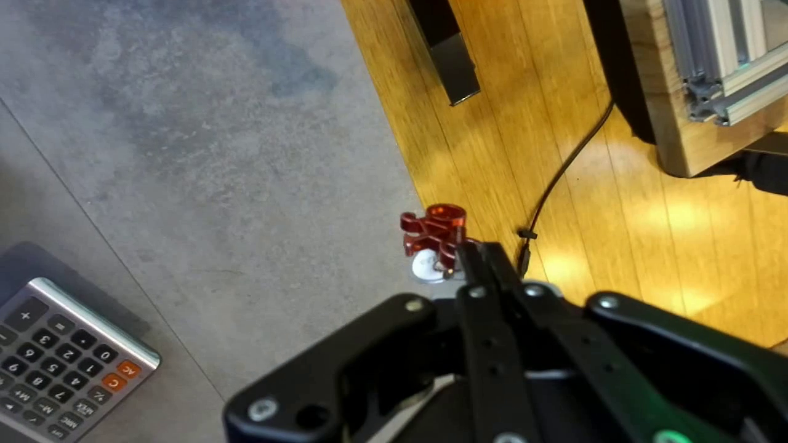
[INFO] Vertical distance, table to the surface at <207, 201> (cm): 0.0
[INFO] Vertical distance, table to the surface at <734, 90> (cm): 5.1
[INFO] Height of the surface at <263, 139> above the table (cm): 0.0
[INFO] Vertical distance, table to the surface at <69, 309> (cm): 3.2
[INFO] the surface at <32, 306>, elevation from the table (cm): 3.4
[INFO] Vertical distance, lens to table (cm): 34.0
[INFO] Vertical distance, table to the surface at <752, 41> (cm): 5.0
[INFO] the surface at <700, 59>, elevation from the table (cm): 4.0
